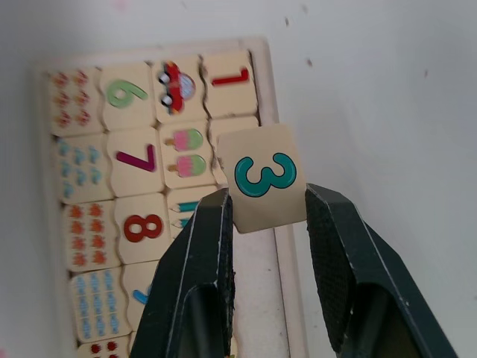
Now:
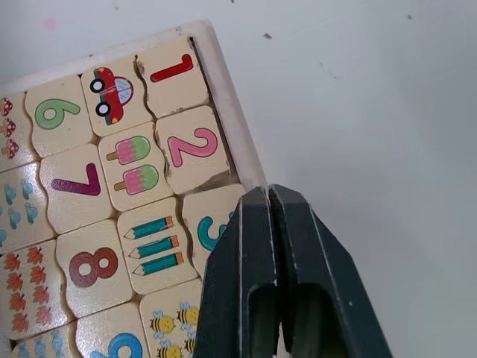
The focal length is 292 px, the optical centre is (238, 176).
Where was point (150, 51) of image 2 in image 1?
[214, 56]
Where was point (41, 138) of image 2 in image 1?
[110, 114]
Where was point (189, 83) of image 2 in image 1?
[243, 94]
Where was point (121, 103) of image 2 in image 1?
[183, 98]
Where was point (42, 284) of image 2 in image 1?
[100, 234]
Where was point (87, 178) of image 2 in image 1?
[146, 156]
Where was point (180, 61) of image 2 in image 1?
[239, 73]
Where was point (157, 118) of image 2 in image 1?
[212, 118]
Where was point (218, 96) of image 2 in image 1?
[263, 108]
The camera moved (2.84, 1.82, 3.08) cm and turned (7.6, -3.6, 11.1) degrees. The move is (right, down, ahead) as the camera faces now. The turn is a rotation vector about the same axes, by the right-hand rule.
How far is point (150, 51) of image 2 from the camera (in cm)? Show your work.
In image 1: (214, 56)
Lens distortion: small
Without the rotation = (214, 56) rotated by (-7.6, 3.6, -11.1) degrees = (215, 104)
Shift in x = 215 - 150 = 65 px
Pixels from centre = 215 - 238 = -23 px
Depth = (focal length * move right - pixels from centre * move ahead) / shift = (292 * 2.84 - (-23) * 3.08) / 65 = (829.28 - (-70.84)) / 65 = 900.12 / 65 = 13.8 cm
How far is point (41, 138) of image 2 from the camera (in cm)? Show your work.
In image 1: (110, 114)
Lens distortion: small
Without the rotation = (110, 114) rotated by (-7.6, 3.6, -11.1) degrees = (127, 177)
Shift in x = 127 - 41 = 86 px
Pixels from centre = 127 - 238 = -111 px
Depth = (focal length * move right - pixels from centre * move ahead) / shift = (292 * 2.84 - (-111) * 3.08) / 86 = (829.28 - (-341.88)) / 86 = 1171.16 / 86 = 13.6 cm
